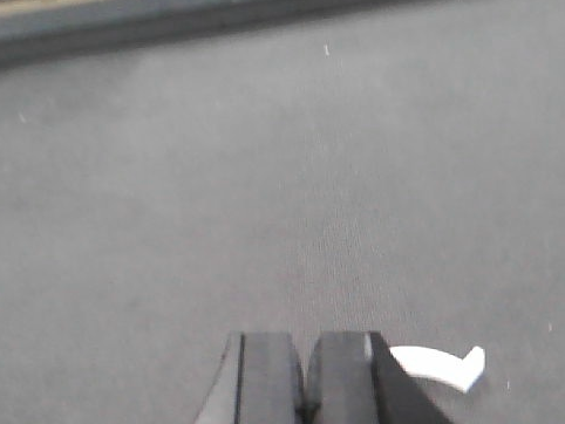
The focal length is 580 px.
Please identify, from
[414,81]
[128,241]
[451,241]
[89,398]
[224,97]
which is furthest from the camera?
[224,97]

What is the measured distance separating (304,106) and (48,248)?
12.39 inches

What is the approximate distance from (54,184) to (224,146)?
0.191 meters

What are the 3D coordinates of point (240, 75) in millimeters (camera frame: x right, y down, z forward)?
(-54, -179, 764)

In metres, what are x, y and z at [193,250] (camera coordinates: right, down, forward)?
(-0.079, 0.034, 0.525)

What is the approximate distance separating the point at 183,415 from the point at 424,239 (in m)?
0.231

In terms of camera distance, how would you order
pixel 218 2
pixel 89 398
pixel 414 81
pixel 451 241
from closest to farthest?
pixel 89 398 → pixel 451 241 → pixel 414 81 → pixel 218 2

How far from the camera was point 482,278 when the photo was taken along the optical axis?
43.2 centimetres

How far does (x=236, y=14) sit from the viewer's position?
87.4 cm

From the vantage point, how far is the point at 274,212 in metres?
0.541

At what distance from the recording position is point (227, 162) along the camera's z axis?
2.032 ft

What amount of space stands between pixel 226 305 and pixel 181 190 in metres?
0.174

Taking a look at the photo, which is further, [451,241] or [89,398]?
[451,241]

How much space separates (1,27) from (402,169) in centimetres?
67.7

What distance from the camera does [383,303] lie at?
0.433 meters

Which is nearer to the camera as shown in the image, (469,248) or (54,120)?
(469,248)

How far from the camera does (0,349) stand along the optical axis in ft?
1.574

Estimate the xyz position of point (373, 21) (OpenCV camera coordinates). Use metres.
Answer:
(0.127, -0.265, 0.808)

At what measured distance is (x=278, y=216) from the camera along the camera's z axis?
0.537m

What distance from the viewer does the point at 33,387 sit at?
444 millimetres

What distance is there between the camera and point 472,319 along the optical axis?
0.406m

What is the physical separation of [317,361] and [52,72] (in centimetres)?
89.0
